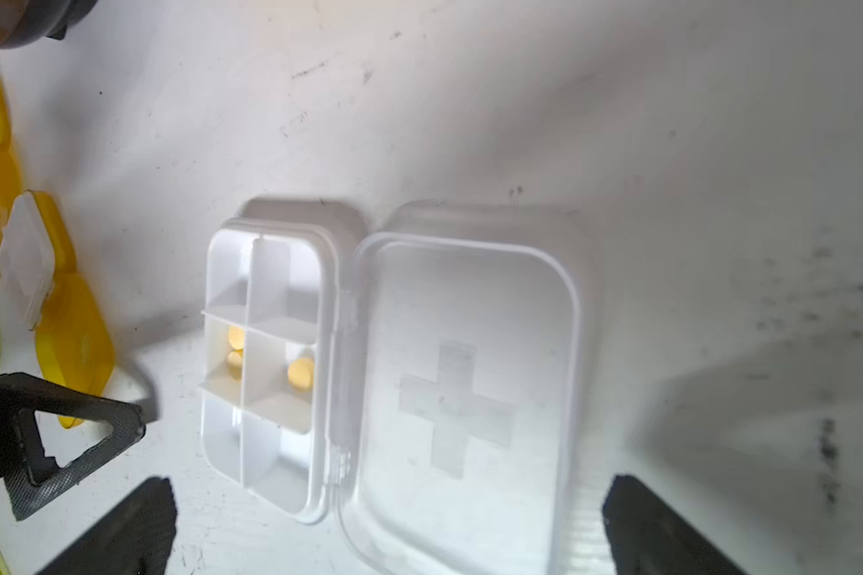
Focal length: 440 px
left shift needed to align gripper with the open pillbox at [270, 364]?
Yes

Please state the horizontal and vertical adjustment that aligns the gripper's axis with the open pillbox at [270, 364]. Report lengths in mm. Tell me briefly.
The gripper should go 48 mm left and 27 mm down.

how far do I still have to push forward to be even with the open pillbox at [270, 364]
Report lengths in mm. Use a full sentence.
The approach-axis offset between the TCP and the open pillbox at [270, 364] is 72 mm.

